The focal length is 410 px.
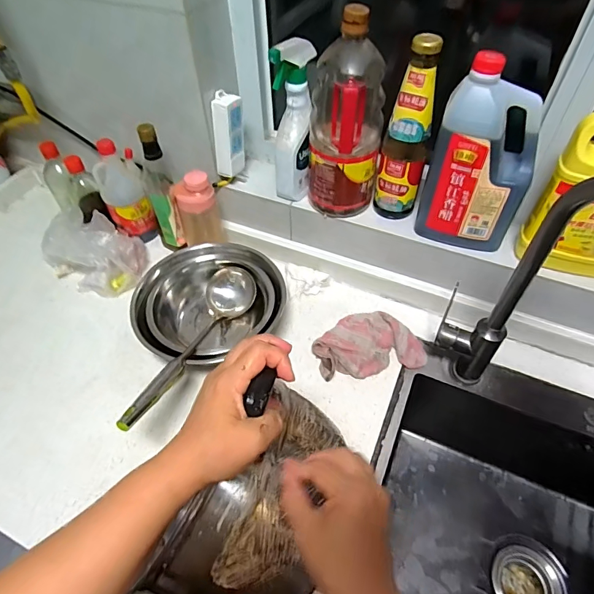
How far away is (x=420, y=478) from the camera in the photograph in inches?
29.61

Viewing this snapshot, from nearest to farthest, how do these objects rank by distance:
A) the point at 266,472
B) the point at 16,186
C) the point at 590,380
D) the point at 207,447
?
the point at 207,447 < the point at 266,472 < the point at 590,380 < the point at 16,186

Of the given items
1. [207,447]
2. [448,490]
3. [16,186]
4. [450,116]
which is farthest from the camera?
[16,186]

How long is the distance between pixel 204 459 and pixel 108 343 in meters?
0.481

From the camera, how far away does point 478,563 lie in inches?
26.64

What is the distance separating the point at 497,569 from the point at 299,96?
0.827 metres

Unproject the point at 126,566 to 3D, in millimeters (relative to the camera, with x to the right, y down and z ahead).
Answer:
(-112, 178, 270)

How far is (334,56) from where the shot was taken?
0.545 meters

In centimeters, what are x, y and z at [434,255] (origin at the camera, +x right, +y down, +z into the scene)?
(24.3, -7.3, 72.3)

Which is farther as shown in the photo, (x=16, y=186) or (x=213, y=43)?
(x=16, y=186)

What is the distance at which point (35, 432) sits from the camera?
1.982 feet

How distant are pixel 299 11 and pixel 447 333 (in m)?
1.906

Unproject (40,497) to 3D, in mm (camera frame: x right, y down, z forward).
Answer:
(-346, 271, 550)

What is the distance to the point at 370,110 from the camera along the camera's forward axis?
58.9 centimetres

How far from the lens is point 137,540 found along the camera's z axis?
0.274 metres

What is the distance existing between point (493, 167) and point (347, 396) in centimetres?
39.2

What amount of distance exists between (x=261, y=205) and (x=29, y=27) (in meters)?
0.498

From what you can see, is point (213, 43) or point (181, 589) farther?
point (213, 43)

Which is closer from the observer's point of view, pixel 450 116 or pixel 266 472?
pixel 266 472

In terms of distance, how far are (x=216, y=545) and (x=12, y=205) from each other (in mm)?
944

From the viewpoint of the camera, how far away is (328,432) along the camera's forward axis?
1.366 feet

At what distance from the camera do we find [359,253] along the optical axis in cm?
76.4

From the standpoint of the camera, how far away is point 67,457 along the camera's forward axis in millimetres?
584
